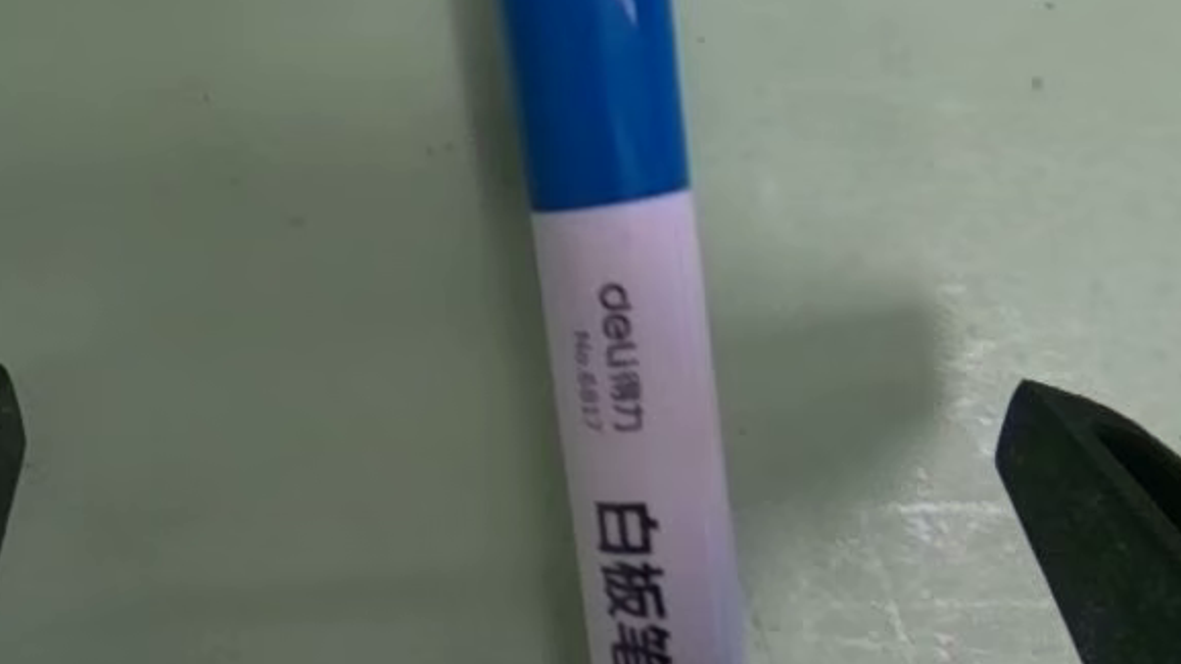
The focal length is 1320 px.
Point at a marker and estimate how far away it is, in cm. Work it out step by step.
Pixel: (638, 432)
Edges: (565, 465), (721, 447)
Apparent size = √((721 − 565)² + (465 − 447)²) = 157 px
Real size ≈ 1.5 cm
Distance = focal length × real size / apparent size = 1320 × 1.5 / 157 = 12.6 cm
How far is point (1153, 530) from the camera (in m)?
0.095
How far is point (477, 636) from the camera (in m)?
0.150
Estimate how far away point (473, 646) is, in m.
0.150
